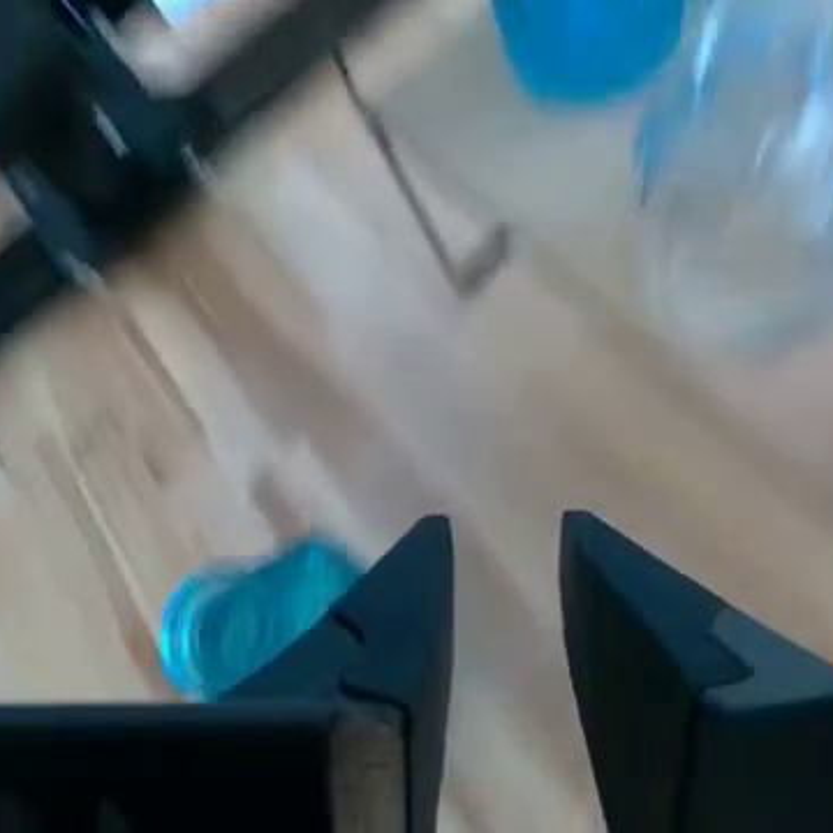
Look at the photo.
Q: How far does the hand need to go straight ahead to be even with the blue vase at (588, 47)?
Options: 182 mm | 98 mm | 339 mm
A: 182 mm
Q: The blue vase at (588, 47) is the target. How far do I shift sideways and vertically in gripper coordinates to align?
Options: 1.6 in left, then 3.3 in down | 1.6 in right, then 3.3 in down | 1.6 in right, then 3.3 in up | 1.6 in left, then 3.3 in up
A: 1.6 in right, then 3.3 in up
